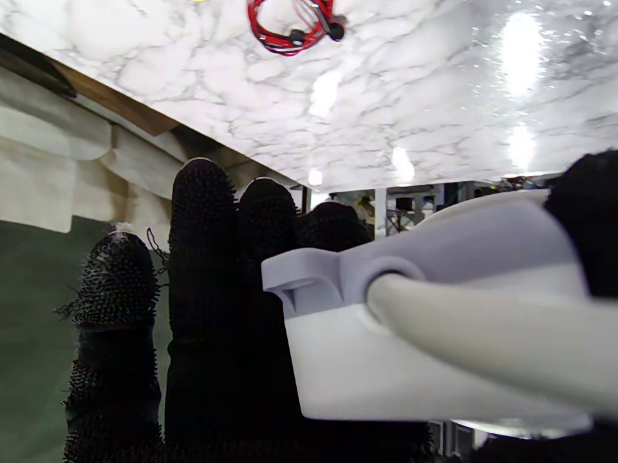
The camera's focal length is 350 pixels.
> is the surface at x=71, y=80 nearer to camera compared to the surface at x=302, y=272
No.
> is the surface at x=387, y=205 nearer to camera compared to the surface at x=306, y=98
No.
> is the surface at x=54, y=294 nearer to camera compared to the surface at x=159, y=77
No.
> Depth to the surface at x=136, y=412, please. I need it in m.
0.086 meters.
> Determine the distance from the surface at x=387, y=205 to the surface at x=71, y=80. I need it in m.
1.980 meters.
